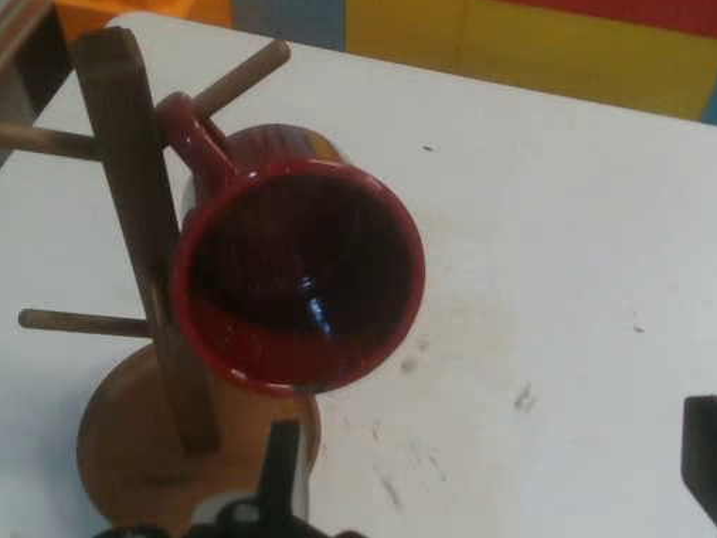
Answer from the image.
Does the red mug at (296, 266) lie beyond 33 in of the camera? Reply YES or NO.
NO

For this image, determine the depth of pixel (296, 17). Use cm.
Roughly 111.8 cm

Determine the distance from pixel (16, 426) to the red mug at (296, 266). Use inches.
Roughly 10.4 in

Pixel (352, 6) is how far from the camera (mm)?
Roughly 1086 mm

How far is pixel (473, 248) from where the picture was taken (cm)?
Roughly 65.5 cm

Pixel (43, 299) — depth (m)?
Roughly 0.614 m

